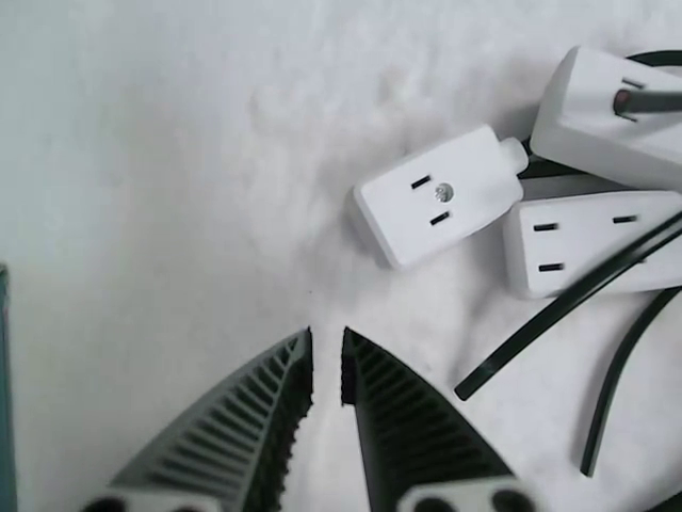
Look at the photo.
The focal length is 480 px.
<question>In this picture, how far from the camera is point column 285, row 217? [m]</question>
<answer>About 0.156 metres</answer>
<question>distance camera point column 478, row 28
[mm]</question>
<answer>About 147 millimetres</answer>
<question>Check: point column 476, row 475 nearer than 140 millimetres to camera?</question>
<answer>Yes</answer>
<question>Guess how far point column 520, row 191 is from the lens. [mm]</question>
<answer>About 128 millimetres</answer>
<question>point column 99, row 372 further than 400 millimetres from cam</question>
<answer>No</answer>
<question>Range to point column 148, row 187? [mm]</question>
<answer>About 163 millimetres</answer>
